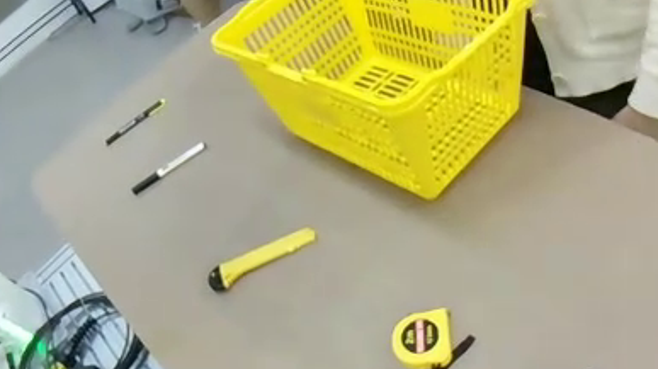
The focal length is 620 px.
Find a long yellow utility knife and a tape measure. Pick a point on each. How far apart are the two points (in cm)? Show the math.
Long yellow utility knife: at (221, 278), depth ≈ 74.6 cm
Tape measure: at (425, 347), depth ≈ 60.4 cm
Offset across the image ≈ 24.2 cm
Depth offset = 74.6 − 60.4 = 14.2 cm
Distance = √(offset across the image² + depth offset²) = √(24.2² + 14.2²) = 28.1 cm
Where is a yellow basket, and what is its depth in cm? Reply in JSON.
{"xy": [383, 53], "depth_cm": 90.9}
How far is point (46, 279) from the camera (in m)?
1.101
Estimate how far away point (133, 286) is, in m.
0.808
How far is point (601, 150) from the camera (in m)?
0.700
